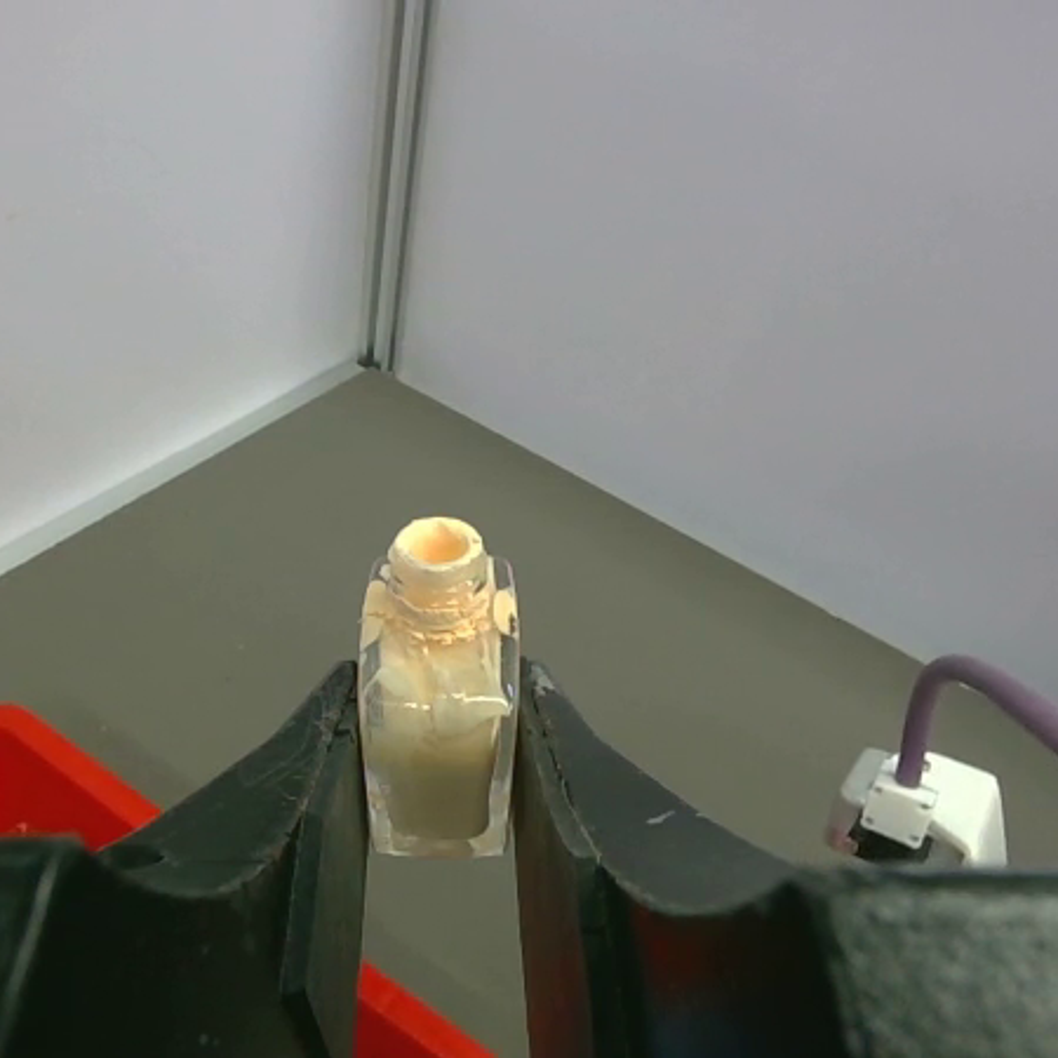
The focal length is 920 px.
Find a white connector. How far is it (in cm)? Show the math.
Location: (943, 821)
Opposite edges: (835, 802), (999, 812)
Apparent span = sqrt((999 - 835)^2 + (812 - 802)^2) = 164 px
Real span: about 5.0 cm
Distance from the camera = focal length * real span / apparent span = 920 * 5.0 / 164 = 28.0 cm
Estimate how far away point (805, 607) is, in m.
0.66
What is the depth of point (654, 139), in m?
0.61
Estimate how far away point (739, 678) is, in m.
0.60
